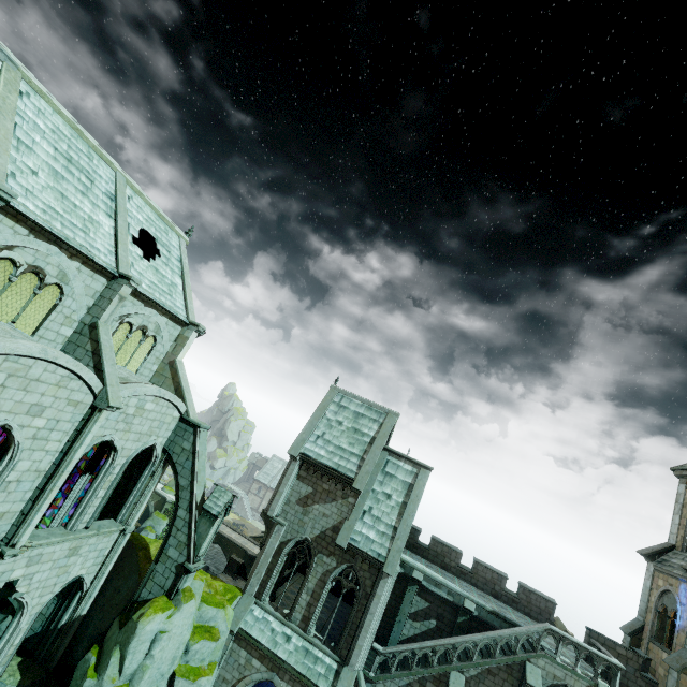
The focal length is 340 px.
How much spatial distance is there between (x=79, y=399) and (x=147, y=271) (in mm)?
8701

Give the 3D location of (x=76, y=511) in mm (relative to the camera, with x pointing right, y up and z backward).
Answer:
(-12334, -7768, -15883)

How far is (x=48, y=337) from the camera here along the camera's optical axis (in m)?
15.3

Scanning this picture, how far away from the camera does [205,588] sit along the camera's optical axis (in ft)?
63.9

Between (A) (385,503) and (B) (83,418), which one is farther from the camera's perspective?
(A) (385,503)

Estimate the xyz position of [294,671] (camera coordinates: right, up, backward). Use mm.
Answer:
(-2617, -17572, -18406)

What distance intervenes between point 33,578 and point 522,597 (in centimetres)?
2815

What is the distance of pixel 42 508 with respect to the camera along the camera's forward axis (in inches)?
531

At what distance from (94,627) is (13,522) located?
8.54m

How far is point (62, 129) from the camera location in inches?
651

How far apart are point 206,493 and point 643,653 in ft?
252

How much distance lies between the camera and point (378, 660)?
751 inches

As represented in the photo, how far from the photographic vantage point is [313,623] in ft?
65.0

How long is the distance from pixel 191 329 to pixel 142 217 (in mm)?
7332

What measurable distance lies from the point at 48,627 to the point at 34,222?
19640 millimetres

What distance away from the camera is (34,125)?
14.9 meters

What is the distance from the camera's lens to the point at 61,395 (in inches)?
524

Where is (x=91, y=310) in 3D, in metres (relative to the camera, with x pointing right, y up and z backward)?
(-12.01, 1.56, -16.39)

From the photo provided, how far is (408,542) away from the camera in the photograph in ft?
85.8

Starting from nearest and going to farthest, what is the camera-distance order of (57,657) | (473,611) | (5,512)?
(5,512) < (57,657) < (473,611)

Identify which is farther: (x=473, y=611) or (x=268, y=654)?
(x=473, y=611)

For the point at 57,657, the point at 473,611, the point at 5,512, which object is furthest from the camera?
the point at 473,611
